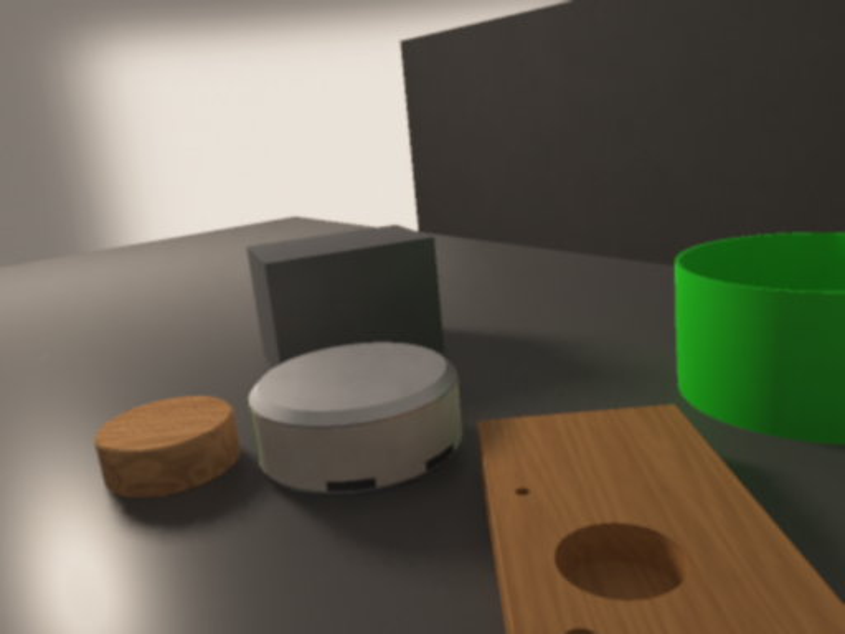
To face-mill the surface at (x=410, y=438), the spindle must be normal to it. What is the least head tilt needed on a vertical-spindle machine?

90°

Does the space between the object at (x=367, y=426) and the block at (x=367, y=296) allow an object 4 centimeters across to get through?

yes

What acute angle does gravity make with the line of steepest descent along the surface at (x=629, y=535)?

0°

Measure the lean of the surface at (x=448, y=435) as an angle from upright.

0°

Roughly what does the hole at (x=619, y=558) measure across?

3 centimeters

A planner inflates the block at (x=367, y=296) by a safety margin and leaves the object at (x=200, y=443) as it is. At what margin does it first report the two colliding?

6 centimeters

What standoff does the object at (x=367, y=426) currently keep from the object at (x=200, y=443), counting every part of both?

1 centimeter

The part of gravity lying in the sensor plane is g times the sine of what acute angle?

74°

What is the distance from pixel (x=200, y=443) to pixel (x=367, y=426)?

7 centimeters

